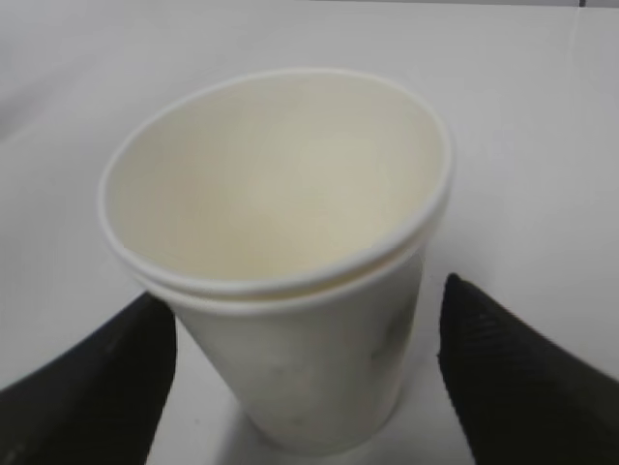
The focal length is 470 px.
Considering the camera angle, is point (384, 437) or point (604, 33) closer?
point (384, 437)

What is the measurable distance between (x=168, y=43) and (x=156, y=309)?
34.6 centimetres

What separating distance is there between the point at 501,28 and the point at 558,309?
22.8 cm

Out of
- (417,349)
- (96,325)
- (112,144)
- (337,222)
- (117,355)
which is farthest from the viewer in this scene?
(112,144)

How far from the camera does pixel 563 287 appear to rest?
17.0cm

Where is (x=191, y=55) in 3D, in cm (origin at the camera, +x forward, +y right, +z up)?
(37.1, -9.4, 12.4)

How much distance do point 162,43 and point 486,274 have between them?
334 mm

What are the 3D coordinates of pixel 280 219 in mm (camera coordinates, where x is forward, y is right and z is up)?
(136, -9, -1)

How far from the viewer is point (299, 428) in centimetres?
12.3

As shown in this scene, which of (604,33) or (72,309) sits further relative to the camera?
(604,33)

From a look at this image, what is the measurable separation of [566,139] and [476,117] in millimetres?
45

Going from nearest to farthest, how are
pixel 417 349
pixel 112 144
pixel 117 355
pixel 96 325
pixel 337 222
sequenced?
pixel 117 355 → pixel 337 222 → pixel 417 349 → pixel 96 325 → pixel 112 144

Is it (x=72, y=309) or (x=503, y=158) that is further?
(x=503, y=158)

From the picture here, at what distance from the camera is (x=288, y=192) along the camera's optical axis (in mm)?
132

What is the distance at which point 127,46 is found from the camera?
1.330 ft

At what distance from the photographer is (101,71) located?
376 millimetres

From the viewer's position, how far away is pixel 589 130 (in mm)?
231

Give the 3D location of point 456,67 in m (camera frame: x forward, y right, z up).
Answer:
(0.294, 0.090, 0.091)

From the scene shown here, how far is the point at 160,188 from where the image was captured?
10.9 cm

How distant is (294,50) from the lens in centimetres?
34.9

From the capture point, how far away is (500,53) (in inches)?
11.71

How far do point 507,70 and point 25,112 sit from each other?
1.066ft

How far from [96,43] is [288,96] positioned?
1.228ft
